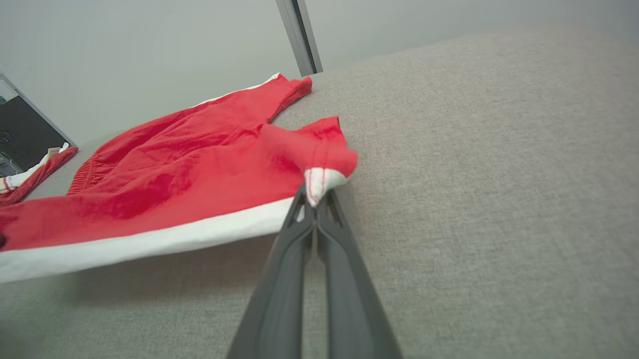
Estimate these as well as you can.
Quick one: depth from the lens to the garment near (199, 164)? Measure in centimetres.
22.7 centimetres
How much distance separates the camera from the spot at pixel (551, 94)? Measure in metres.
0.193 metres
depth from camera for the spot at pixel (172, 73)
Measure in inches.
27.7 inches
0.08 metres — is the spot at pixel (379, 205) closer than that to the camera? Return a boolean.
False
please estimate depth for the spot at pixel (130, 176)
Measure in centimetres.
23.0 centimetres
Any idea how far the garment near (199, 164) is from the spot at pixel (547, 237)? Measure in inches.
10.1 inches
